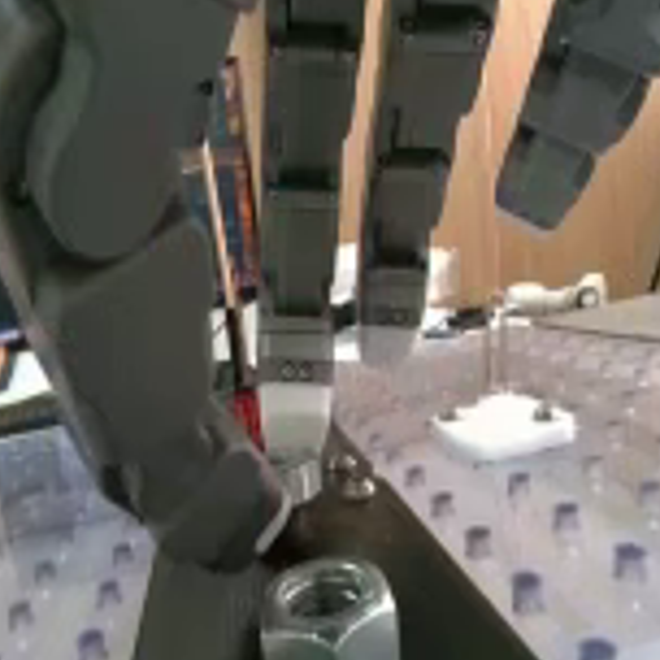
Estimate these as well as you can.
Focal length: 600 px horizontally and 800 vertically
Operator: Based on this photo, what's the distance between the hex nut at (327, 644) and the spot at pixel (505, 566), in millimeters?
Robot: Approximately 77 millimeters
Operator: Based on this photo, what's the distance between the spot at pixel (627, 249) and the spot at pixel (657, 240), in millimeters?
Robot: Approximately 164 millimeters
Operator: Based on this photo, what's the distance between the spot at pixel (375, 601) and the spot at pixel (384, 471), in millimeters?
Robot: Approximately 130 millimeters
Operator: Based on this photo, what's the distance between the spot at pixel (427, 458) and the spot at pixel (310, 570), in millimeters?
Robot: Approximately 130 millimeters
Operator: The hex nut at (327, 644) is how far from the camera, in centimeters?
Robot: Approximately 7.4 centimeters
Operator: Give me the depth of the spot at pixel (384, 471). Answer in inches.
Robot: Approximately 8.2 inches
